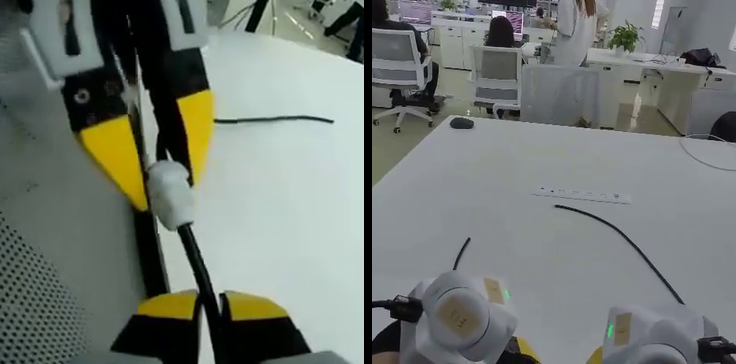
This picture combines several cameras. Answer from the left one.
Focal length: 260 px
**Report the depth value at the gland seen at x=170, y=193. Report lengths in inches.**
around 4.3 inches

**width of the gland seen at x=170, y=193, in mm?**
around 20 millimetres

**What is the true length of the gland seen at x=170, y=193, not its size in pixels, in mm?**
around 30 millimetres

